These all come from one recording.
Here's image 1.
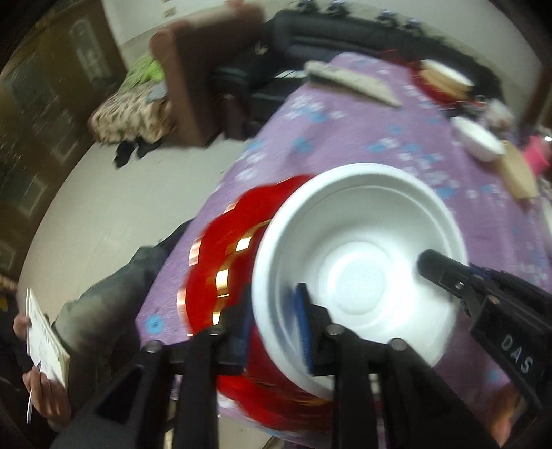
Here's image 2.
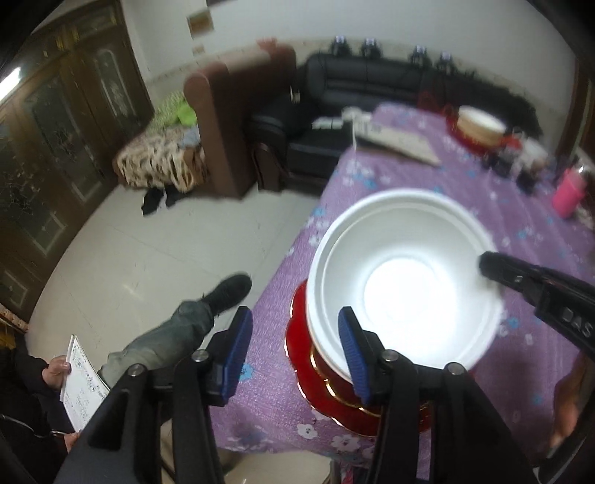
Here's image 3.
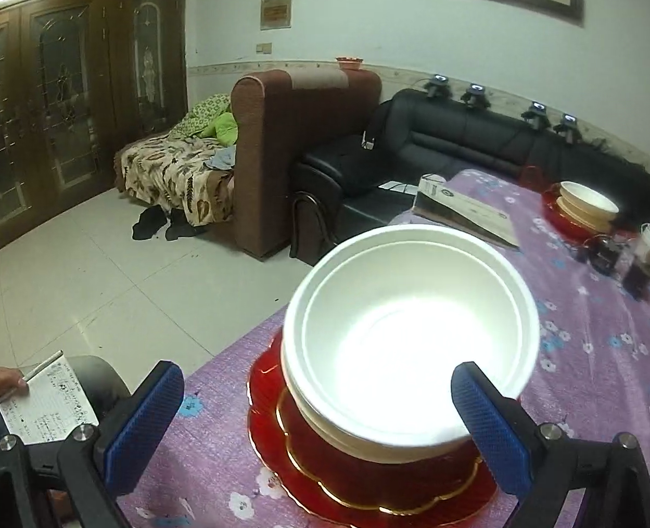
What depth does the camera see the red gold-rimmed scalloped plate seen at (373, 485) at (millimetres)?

167

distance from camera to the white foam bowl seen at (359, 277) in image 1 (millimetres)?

136

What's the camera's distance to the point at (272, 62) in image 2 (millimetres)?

1110

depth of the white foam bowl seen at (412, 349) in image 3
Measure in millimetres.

185

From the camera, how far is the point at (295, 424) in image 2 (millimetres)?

170

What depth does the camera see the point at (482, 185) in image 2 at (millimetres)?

351

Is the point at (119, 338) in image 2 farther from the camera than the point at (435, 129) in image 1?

yes

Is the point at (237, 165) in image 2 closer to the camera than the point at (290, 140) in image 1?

no

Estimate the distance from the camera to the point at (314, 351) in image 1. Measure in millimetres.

73

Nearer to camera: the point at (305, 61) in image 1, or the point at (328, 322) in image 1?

point at (328, 322) in image 1

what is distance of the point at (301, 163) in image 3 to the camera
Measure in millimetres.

1367

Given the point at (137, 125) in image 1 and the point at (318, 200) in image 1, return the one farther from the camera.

point at (137, 125) in image 1

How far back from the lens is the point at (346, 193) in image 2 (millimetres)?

346

